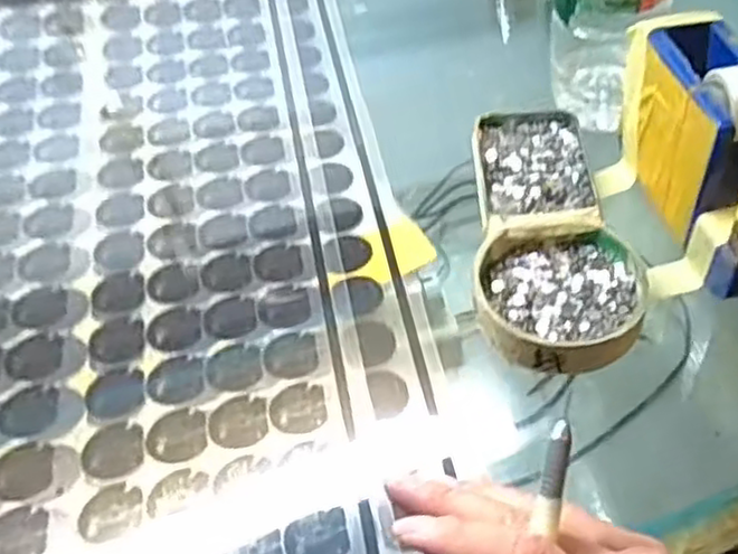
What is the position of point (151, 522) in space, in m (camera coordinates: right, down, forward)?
(-0.081, 0.096, 0.320)

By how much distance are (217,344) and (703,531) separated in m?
0.232

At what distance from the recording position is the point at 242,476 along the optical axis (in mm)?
329

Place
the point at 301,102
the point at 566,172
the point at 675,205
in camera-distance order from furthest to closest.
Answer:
1. the point at 301,102
2. the point at 566,172
3. the point at 675,205

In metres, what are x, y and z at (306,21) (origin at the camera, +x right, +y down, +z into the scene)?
(-0.035, -0.171, 0.558)

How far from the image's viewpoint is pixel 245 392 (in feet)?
1.168

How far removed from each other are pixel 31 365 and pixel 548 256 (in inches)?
9.45

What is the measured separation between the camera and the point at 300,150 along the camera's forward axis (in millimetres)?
466

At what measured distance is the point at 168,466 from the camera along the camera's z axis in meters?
0.337

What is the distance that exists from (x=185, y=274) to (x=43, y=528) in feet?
0.437

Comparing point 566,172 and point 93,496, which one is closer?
point 93,496

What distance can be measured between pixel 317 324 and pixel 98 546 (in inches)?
4.97

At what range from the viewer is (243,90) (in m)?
0.511

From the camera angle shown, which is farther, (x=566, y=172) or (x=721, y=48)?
(x=566, y=172)

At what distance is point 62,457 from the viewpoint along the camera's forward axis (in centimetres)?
34.8

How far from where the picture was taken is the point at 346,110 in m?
0.488

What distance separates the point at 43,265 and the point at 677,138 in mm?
318

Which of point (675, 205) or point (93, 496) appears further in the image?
point (675, 205)

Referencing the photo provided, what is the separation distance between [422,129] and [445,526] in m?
0.603

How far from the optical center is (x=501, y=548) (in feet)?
0.751

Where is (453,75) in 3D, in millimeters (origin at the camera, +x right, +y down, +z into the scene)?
(92, -204, 801)

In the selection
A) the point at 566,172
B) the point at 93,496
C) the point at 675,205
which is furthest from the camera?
the point at 566,172

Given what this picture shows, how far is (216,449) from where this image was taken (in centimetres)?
33.9
